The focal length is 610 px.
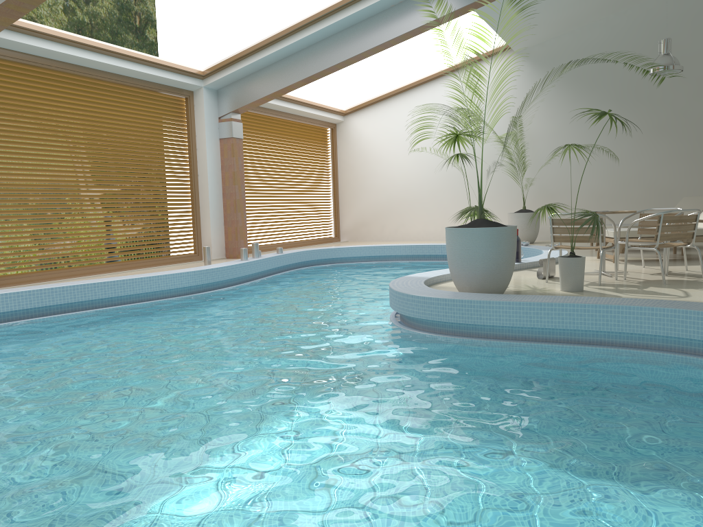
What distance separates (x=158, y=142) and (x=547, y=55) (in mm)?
8334

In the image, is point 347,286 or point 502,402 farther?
point 347,286

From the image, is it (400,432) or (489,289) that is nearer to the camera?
(400,432)

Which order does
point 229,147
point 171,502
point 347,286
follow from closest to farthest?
point 171,502 → point 347,286 → point 229,147

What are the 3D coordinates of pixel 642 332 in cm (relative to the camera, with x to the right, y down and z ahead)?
(212, 50, 443)

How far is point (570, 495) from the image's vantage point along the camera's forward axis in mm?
2307

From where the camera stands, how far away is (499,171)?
13.8 m

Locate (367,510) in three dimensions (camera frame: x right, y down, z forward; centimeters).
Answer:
(6, 91, 224)

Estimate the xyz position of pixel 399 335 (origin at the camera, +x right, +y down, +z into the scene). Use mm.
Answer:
(418, 626, 5262)

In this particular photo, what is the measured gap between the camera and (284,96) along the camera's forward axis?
41.8ft

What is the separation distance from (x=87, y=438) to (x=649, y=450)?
268 cm

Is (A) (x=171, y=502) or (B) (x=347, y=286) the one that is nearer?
(A) (x=171, y=502)

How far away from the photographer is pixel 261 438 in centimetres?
300

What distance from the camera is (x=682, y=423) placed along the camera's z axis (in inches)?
118

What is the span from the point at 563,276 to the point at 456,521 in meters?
4.05

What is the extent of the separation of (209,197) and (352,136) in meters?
5.56

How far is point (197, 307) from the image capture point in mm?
7203

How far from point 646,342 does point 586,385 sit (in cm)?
115

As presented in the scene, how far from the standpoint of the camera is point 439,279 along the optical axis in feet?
22.1

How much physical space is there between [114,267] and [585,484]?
325 inches

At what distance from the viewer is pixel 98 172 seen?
926 cm

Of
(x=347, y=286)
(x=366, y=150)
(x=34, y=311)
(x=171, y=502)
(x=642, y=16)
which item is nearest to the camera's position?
(x=171, y=502)

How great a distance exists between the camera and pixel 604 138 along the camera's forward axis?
12.7 meters
